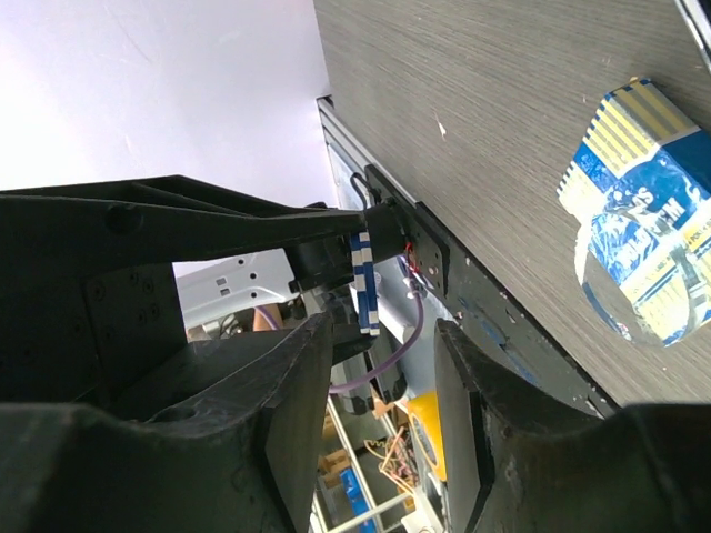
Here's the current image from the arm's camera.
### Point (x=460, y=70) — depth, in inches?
12.8 inches

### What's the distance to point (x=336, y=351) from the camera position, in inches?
6.9 inches

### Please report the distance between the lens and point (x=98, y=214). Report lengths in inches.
4.9 inches

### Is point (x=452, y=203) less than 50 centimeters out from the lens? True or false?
true

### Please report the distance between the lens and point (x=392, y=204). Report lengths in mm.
535 millimeters

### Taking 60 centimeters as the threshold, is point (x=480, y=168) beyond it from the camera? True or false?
false

